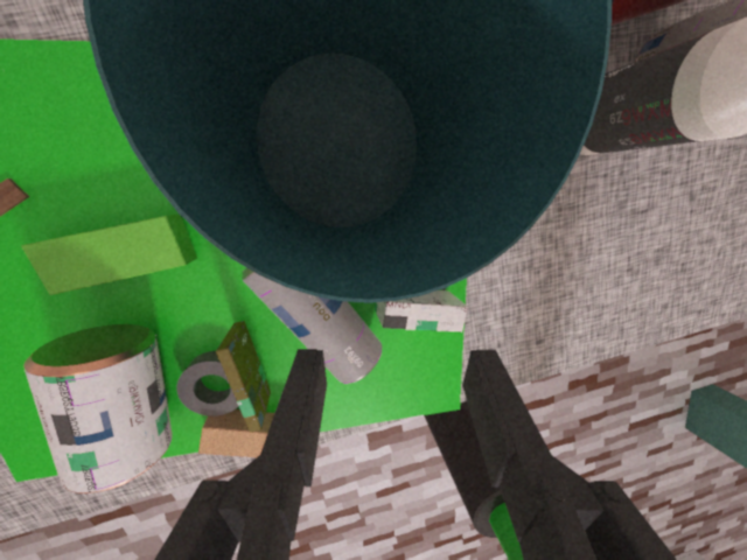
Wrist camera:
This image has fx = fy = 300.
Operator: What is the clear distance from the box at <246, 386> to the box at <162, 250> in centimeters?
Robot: 7 cm
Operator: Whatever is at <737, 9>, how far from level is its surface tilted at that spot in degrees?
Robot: 89 deg
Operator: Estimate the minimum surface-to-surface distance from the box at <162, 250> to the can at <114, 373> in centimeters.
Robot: 3 cm
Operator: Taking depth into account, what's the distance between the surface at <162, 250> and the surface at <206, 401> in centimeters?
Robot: 15 cm
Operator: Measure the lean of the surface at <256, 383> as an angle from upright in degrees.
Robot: 0 deg
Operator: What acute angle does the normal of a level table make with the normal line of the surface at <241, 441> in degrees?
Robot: 0 deg
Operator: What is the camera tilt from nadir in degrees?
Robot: 20 deg
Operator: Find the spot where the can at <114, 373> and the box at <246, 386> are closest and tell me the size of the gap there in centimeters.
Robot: 5 cm
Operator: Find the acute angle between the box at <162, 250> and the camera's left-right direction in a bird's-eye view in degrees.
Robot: 11 deg
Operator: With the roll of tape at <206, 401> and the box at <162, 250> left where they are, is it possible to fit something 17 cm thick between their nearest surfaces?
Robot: nope
